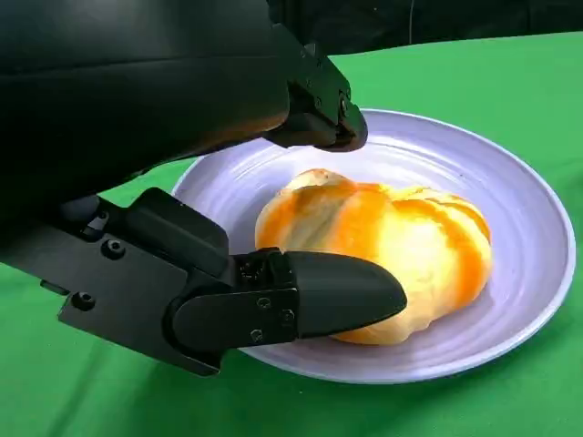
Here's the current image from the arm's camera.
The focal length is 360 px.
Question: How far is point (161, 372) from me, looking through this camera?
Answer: 145mm.

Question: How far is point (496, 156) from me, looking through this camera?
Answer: 203mm.

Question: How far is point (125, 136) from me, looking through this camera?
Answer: 60mm.

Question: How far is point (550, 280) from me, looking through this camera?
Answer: 147mm.

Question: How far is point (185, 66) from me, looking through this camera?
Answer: 65mm.

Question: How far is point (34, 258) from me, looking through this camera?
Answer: 75mm.

